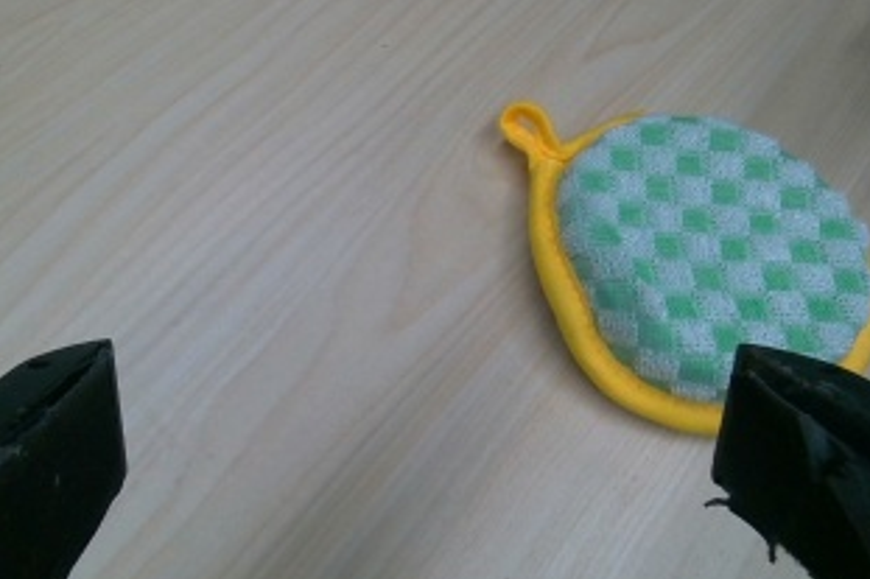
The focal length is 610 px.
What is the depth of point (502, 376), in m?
0.208
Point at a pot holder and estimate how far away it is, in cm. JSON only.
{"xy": [697, 239], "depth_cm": 20.0}
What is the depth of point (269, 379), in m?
0.203
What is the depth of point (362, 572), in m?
0.183
